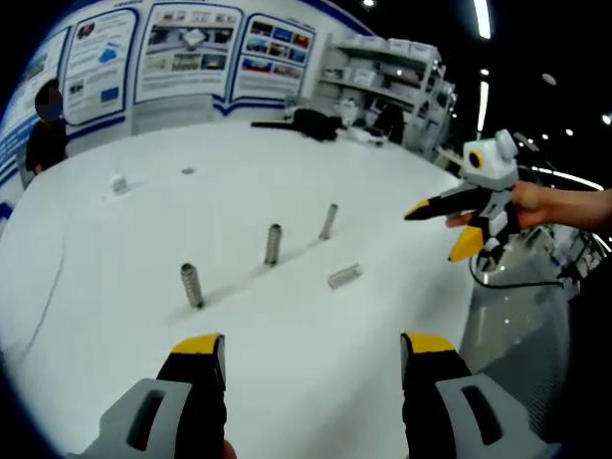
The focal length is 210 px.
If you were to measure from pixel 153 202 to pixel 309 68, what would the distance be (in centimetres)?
274.3

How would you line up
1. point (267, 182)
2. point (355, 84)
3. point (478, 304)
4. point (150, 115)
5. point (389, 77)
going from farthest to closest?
point (389, 77) → point (355, 84) → point (150, 115) → point (267, 182) → point (478, 304)

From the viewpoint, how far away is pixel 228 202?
0.349 m

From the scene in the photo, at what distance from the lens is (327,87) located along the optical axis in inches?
98.74

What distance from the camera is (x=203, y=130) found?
28.79 inches

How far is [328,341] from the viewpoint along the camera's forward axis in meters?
0.191

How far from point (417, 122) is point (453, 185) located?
173.1 cm

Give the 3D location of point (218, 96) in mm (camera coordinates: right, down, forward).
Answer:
(-890, -1364, 1705)

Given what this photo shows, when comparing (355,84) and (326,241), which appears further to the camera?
(355,84)

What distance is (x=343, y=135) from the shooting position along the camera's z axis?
115.5 cm

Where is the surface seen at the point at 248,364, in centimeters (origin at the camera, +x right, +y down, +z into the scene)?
(-5.2, 12.0, 15.5)

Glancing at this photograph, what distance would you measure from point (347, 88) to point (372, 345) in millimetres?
3379

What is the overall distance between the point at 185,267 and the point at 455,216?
13.91 inches

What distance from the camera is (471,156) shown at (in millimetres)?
203

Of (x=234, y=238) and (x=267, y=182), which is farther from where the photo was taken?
(x=267, y=182)

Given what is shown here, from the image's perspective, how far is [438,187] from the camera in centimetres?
80.9

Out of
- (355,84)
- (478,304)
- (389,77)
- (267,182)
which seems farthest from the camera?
(389,77)

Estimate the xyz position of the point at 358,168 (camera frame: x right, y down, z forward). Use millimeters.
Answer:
(174, -203, 667)

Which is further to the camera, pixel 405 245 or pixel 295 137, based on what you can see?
pixel 295 137

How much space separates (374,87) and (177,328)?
2.919 metres

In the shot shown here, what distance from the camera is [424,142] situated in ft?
8.970

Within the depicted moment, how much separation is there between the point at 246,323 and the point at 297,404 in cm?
9.4

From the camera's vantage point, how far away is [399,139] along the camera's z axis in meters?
1.912
